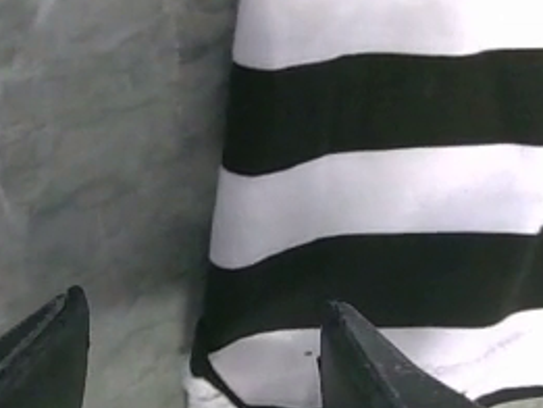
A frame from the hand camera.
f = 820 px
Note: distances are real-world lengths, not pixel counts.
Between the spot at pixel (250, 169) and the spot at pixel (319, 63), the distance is two centimetres.
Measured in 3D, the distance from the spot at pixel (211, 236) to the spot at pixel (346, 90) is four centimetres.
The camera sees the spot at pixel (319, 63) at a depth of fourteen centimetres.
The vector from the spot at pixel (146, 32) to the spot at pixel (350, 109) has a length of four centimetres.
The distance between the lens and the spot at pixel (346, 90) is fifteen centimetres.
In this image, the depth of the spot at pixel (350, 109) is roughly fifteen centimetres.
